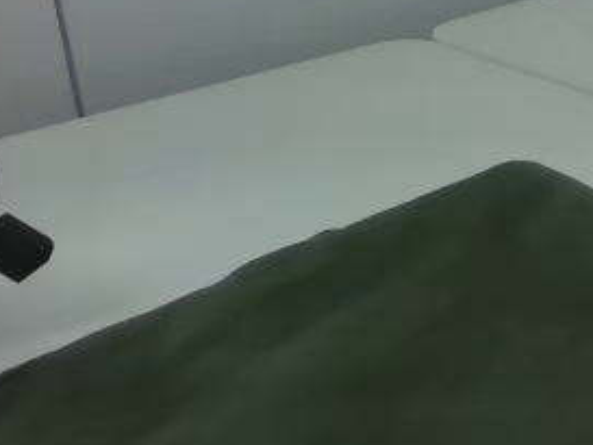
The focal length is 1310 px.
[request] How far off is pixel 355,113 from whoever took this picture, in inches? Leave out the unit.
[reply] 27.7
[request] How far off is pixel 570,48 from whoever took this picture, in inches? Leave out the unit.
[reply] 30.0
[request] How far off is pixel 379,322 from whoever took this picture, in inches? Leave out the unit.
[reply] 18.1
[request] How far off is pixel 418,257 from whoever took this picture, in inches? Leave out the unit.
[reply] 19.9
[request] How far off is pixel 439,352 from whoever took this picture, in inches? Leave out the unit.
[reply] 17.3
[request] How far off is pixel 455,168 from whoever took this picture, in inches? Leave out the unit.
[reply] 24.0
